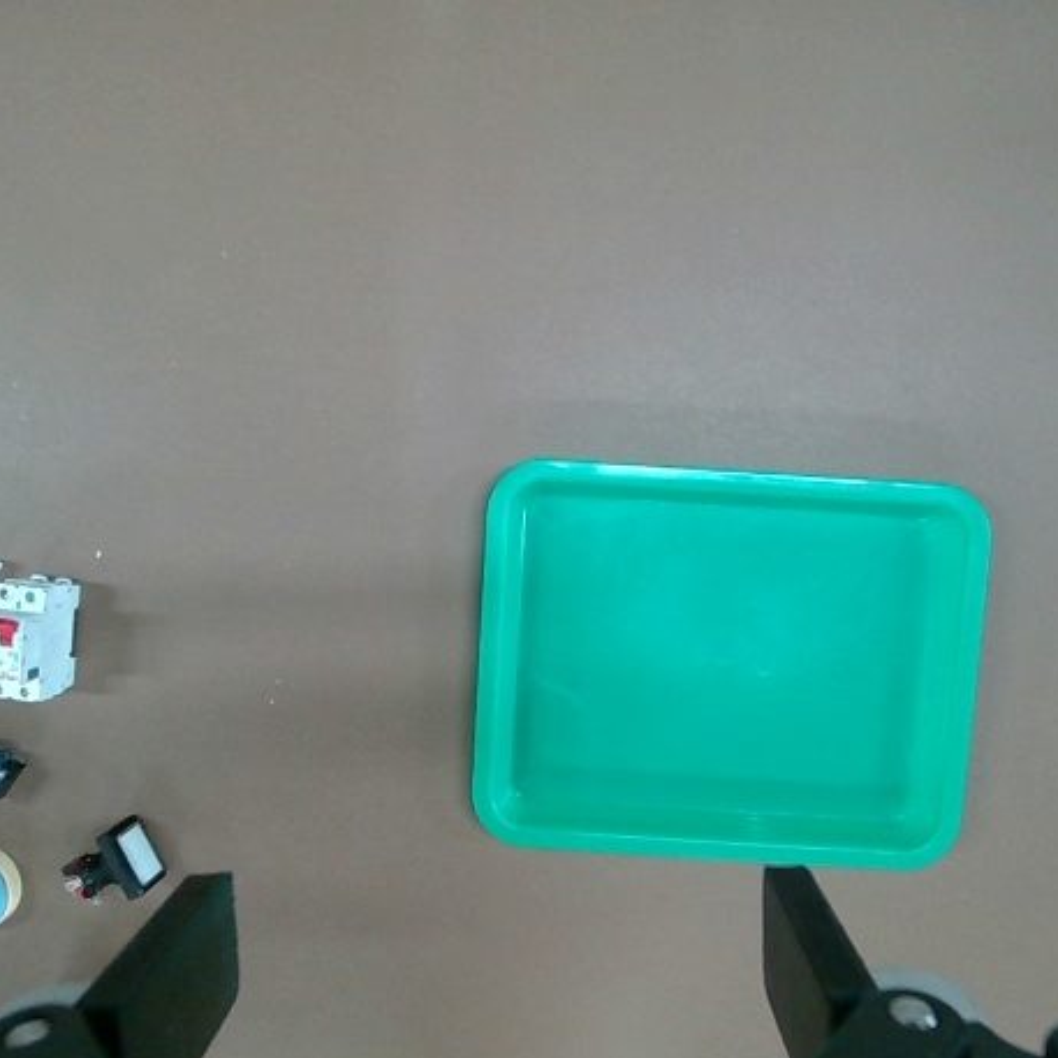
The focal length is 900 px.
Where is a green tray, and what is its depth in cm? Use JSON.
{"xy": [730, 658], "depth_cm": 62.0}
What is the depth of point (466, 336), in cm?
60.4
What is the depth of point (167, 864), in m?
0.643
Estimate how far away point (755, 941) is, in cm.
63.8
